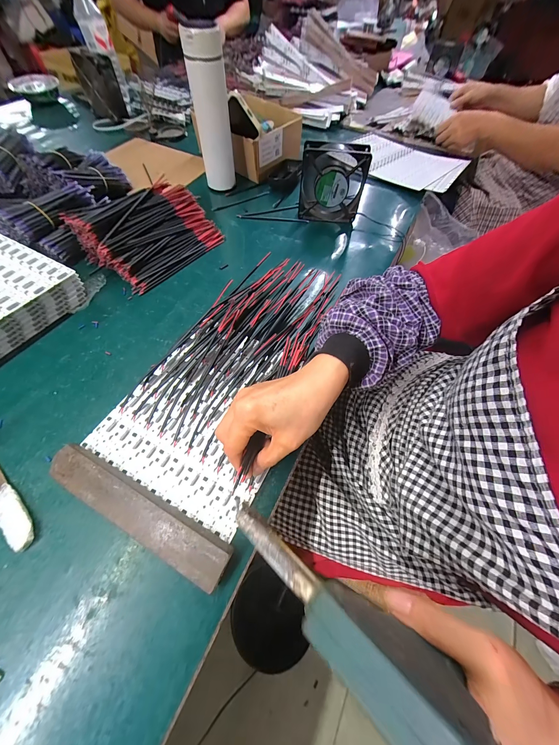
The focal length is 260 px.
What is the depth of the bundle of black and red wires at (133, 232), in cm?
45.1
